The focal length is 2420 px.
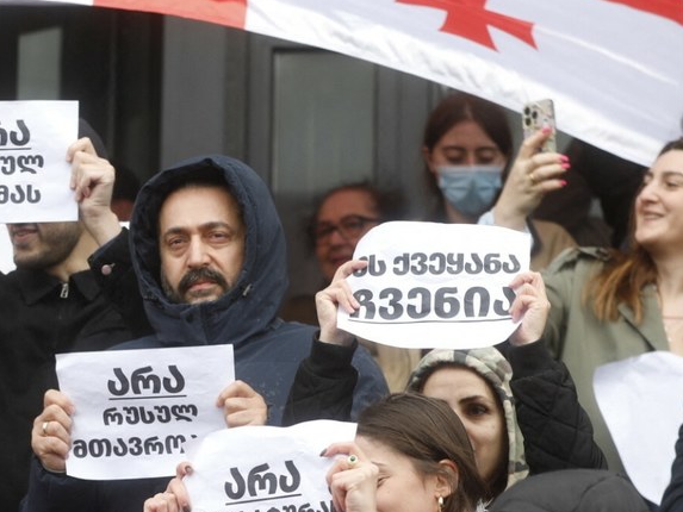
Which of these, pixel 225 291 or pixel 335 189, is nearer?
pixel 225 291

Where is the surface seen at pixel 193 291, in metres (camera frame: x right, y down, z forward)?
(-0.34, 0.08, 5.54)

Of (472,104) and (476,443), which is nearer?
(476,443)

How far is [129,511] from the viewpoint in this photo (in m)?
5.34

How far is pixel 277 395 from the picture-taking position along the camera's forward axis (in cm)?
545

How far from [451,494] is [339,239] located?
2620 millimetres

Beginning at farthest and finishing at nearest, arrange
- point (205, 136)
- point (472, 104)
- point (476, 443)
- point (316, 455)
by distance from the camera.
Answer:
point (205, 136) → point (472, 104) → point (476, 443) → point (316, 455)

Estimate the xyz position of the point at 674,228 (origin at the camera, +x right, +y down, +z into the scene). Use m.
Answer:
(0.87, -0.07, 6.39)

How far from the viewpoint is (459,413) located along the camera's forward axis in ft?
18.5

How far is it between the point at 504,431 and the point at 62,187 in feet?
4.07

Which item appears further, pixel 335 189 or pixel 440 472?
pixel 335 189

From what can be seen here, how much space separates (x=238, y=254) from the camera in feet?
18.4

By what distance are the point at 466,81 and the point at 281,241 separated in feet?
4.21

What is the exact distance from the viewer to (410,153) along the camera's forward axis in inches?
346

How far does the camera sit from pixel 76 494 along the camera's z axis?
5.32 metres

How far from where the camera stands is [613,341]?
6.34m

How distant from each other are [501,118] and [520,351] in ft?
6.81

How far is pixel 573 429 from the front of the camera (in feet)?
17.5

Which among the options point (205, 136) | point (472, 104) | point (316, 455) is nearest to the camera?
point (316, 455)

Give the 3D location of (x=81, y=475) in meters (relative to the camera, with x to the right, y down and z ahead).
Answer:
(-0.56, 0.47, 5.18)

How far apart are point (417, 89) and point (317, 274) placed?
31.3 inches

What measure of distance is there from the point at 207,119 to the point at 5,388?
286 centimetres

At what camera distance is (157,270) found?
5742 mm
